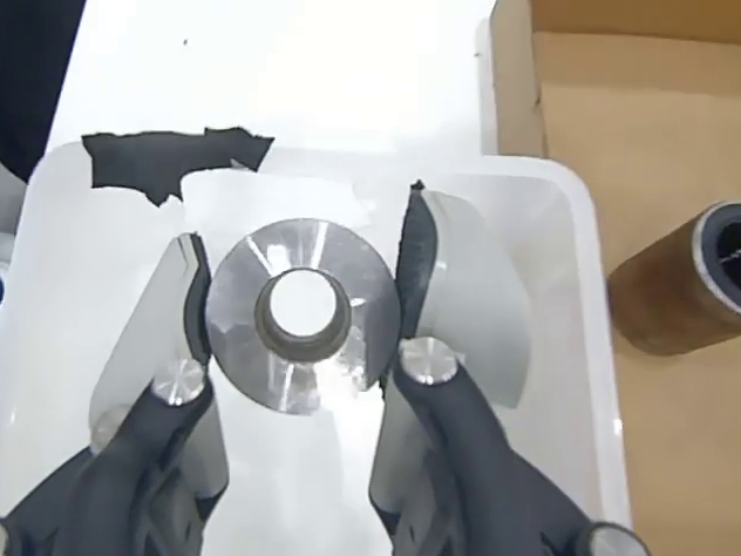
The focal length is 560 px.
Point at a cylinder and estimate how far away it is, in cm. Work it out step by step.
Location: (720, 249)
Opposite edges: (690, 220), (727, 338)
Apparent size = √((727 - 690)² + (338 - 220)²) = 124 px
Real size ≈ 4.9 cm
Depth = focal length × real size / apparent size = 560 × 4.9 / 124 = 22.1 cm
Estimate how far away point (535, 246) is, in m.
0.22
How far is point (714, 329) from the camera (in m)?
0.22
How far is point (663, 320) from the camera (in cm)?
23.7
